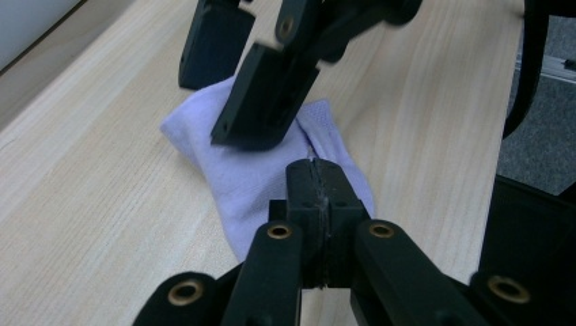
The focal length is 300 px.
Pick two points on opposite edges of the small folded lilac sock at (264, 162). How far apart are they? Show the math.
Real size ~ 6.3 cm
Edges: (211, 189), (335, 128)
Apparent size = sqrt((335 - 211)**2 + (189 - 128)**2) = 138 px
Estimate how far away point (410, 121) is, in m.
0.149
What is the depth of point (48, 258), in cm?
12.3
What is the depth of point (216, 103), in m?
0.121
